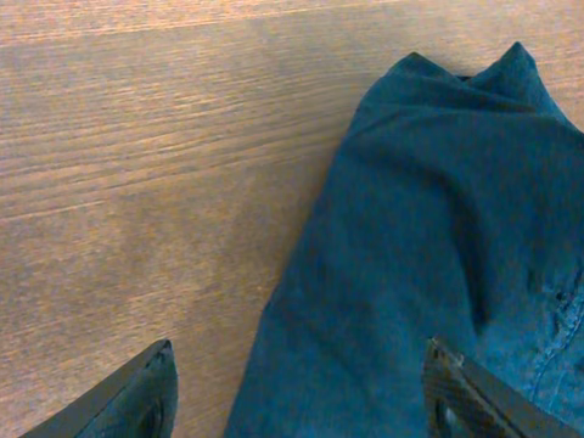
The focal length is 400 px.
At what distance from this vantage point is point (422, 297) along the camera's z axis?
19.1 cm

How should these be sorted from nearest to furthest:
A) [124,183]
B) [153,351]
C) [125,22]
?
[153,351]
[124,183]
[125,22]

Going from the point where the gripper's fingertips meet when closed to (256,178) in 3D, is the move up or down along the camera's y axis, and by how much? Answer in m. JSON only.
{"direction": "up", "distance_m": 0.057}

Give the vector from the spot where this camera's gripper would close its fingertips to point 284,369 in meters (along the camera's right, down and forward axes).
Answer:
(-0.005, 0.035, 0.086)

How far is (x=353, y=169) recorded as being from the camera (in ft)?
0.70

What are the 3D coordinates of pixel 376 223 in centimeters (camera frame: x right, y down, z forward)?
(4.3, 0.2, 20.1)

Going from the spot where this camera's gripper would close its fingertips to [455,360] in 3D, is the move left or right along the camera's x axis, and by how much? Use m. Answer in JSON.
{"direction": "right", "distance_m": 0.031}

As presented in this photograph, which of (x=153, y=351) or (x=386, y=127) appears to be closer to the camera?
(x=153, y=351)

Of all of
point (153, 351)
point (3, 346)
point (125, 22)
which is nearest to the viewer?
point (153, 351)

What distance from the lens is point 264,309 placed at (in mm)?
195

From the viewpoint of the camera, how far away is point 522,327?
0.20 metres

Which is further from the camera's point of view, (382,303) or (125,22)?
(125,22)

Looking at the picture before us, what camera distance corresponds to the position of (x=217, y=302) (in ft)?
0.64

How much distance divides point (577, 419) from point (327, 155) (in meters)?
0.19

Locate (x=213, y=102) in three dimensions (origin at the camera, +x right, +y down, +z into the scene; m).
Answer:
(-0.046, -0.069, 0.235)

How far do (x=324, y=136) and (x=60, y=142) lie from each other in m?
0.15

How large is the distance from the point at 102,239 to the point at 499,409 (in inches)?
7.40

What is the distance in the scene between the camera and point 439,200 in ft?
0.67

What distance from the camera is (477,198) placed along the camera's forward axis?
0.657 feet

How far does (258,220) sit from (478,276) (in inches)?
4.60

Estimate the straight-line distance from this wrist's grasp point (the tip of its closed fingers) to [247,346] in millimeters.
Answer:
102

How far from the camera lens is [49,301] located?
7.26 inches

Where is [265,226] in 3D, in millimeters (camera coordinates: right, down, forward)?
(-14, 4, 213)

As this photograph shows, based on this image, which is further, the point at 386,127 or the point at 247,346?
the point at 386,127

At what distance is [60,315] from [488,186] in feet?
0.72

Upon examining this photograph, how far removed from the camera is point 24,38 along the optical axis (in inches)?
9.09

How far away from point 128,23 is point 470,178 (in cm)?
22.2
